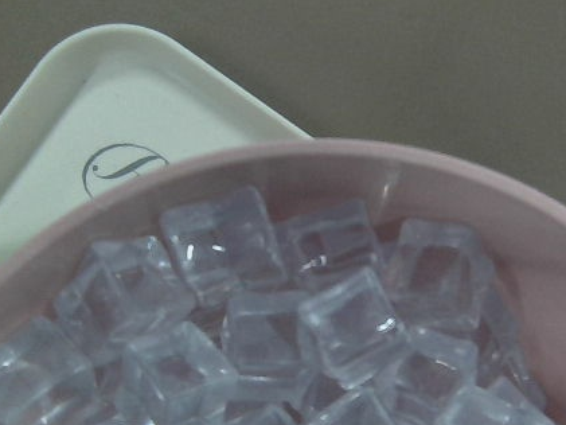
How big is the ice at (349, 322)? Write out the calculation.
Physical size ≈ 2.5 cm
Endpoints: (330, 287), (377, 372)
Apparent size = √((377 - 330)² + (372 - 287)²) = 97 px
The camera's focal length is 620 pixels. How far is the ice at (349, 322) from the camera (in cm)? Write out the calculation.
Distance = focal length × physical size / apparent size = 620 × 2.5 / 97 = 16.0 cm
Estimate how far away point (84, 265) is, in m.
0.142
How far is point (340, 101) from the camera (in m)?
0.235
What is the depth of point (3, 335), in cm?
14.0
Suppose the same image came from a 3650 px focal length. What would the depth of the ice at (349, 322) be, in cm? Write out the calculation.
Distance = focal length × physical size / apparent size = 3650 × 2.5 / 97 = 94.1 cm
